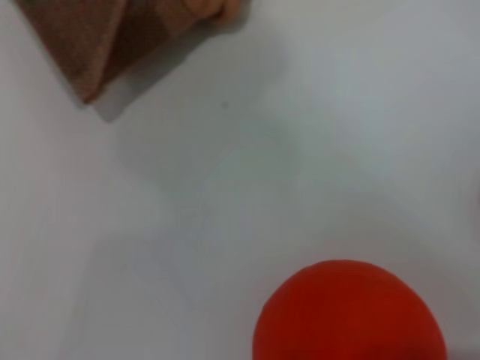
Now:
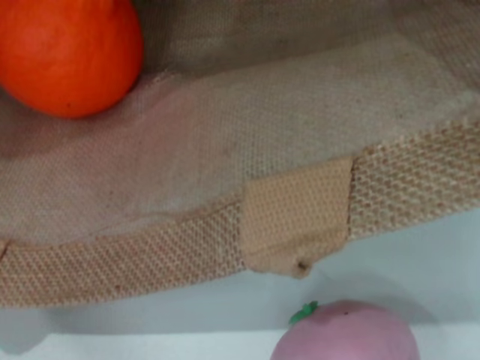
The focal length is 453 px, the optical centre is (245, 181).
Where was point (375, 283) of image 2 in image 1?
out of view
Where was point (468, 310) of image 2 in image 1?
out of view
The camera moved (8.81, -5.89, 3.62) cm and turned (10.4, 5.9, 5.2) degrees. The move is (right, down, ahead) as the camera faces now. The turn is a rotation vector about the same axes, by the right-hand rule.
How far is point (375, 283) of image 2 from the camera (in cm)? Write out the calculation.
Match in image 1: out of view, so can't triangulate
Depth ≈ 22.2 cm
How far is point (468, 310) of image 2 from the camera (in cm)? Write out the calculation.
Match in image 1: out of view, so can't triangulate
Depth ≈ 21.4 cm
